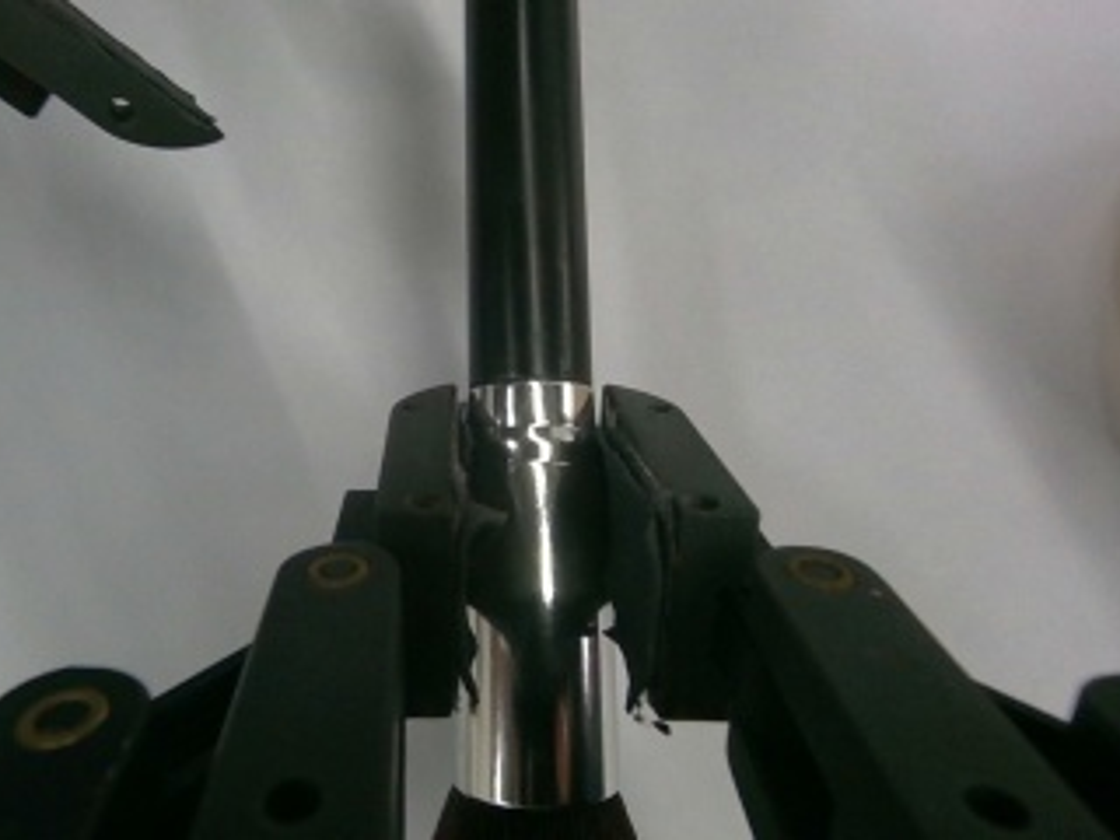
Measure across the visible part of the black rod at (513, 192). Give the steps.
True size ≈ 1.4 cm
Endpoints: (472, 193), (584, 191)
Apparent size = √((584 - 472)² + (193 - 191)²) = 112 px
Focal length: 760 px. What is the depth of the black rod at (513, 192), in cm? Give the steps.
Depth = focal length · true size / apparent size = 760 · 1.4 / 112 = 9.5 cm
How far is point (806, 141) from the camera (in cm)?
16.0
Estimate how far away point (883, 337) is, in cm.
15.4
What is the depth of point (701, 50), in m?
0.16
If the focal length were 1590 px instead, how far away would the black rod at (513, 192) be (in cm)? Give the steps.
Depth = focal length · true size / apparent size = 1590 · 1.4 / 112 = 19.9 cm
